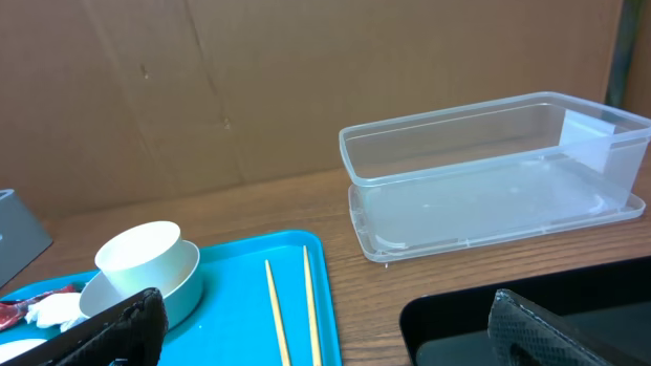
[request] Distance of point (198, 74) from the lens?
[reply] I'd say 55.2 cm.
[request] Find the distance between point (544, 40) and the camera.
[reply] It's 55.1 cm away.
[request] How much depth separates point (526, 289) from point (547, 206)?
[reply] Close to 10.3 cm.
